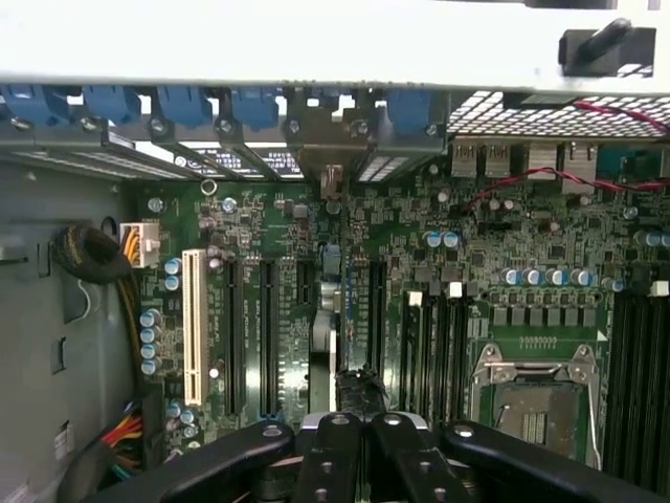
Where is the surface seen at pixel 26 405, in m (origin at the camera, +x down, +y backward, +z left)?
(0.058, -0.159, 0.120)

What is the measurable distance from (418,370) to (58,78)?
214 mm

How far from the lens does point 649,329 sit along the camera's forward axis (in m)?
0.237

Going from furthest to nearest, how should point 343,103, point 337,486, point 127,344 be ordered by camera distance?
point 127,344 > point 343,103 > point 337,486

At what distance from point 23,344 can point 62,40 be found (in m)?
0.127

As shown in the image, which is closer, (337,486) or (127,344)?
(337,486)

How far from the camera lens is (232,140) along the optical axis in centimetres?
12.4

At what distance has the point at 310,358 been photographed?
170mm

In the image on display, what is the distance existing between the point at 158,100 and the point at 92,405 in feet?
0.529

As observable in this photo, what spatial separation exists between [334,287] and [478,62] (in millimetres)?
112

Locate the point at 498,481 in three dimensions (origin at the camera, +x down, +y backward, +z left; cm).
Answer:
(5.0, -9.1, -3.7)

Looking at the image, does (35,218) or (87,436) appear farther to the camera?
(87,436)

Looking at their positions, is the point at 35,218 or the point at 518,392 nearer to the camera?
the point at 35,218

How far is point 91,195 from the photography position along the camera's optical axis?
0.199 metres

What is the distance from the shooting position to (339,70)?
0.267 ft

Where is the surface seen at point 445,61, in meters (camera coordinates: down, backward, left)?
(-0.039, -0.081, -0.022)

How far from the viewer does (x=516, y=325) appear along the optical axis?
239mm

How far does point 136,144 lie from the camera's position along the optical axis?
13.8 cm

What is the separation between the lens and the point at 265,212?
9.15 inches

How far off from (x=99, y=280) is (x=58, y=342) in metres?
0.032

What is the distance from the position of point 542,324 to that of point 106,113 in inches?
9.25

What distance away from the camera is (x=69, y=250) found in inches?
6.68

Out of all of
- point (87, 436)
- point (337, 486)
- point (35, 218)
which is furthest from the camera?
point (87, 436)
